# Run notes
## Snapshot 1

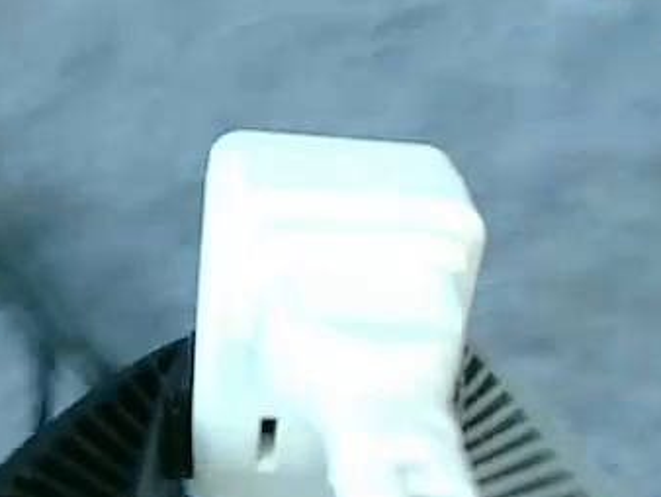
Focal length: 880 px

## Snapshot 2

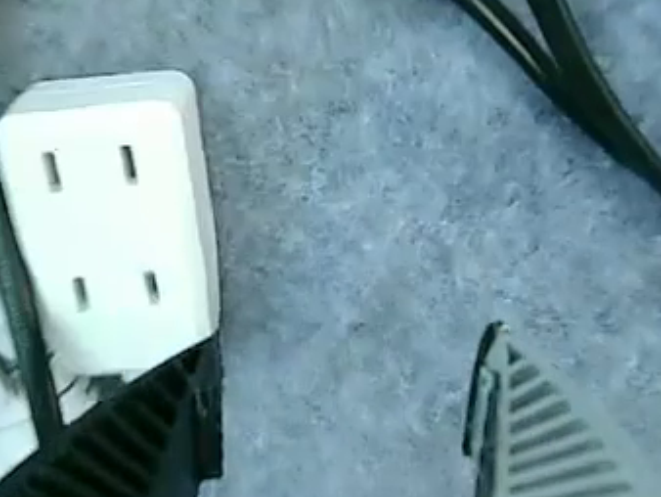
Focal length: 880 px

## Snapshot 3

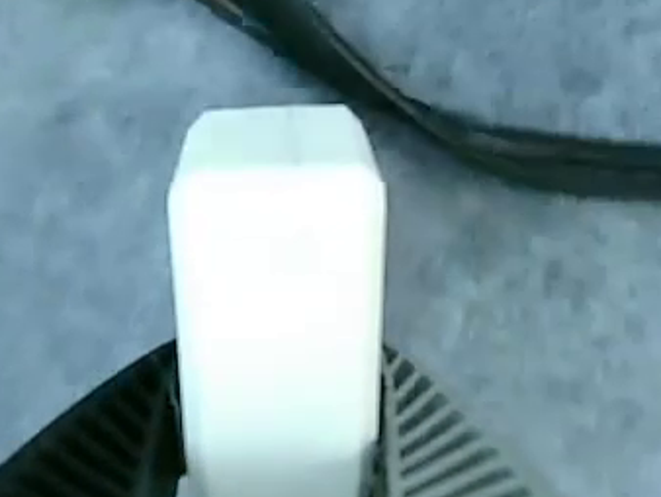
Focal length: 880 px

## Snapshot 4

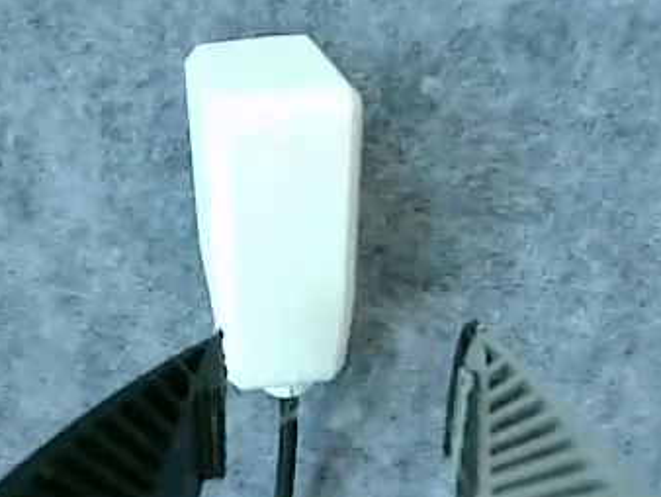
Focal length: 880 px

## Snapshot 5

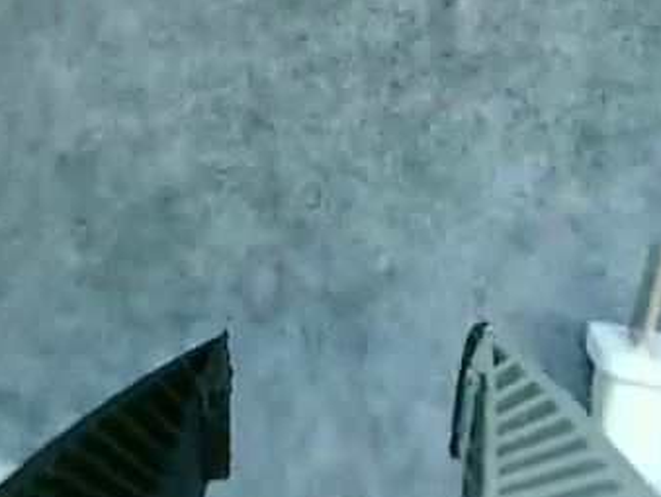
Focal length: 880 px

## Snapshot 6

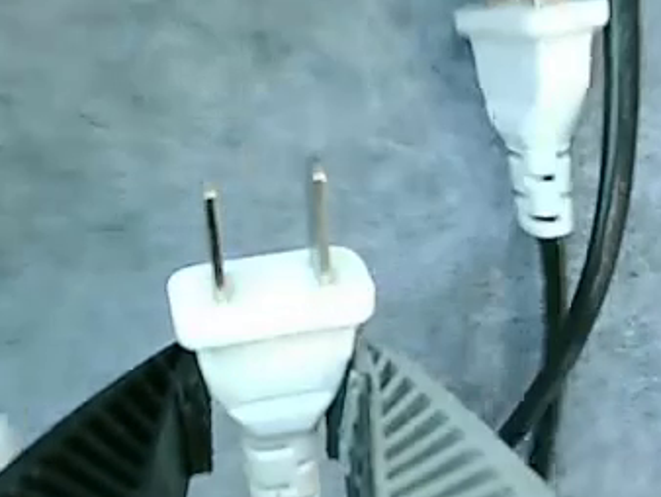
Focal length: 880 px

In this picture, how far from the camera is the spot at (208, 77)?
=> Close to 165 mm.
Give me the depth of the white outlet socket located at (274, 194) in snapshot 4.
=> The camera is 117 mm from the white outlet socket located at (274, 194) in snapshot 4.
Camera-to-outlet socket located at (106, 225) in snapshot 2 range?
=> 142 mm, roughly.
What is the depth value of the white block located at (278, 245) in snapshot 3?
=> That's 95 mm.
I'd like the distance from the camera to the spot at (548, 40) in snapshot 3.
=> It's about 130 mm away.
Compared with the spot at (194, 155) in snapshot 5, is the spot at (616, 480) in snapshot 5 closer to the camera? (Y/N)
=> Y.
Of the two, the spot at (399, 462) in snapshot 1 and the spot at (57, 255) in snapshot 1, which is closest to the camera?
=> The spot at (399, 462) in snapshot 1 is nearer the lens.
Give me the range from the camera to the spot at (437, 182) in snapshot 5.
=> Approximately 141 mm.
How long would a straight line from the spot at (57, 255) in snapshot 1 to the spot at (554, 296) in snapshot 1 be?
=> Best guess: 101 mm.
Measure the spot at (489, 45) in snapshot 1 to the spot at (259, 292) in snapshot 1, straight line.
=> Approximately 81 mm.
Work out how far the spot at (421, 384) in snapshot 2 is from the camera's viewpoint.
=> About 174 mm.
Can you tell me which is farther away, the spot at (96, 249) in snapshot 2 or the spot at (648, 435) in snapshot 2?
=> The spot at (648, 435) in snapshot 2 is further.
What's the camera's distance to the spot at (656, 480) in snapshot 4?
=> It's about 174 mm away.
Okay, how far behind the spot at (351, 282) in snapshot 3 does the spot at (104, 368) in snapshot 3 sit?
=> Around 55 mm, I think.
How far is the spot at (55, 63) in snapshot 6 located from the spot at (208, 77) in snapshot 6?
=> 30 mm or so.
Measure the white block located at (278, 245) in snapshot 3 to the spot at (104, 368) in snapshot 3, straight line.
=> 70 mm
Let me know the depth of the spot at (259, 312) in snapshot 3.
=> Maybe 99 mm.
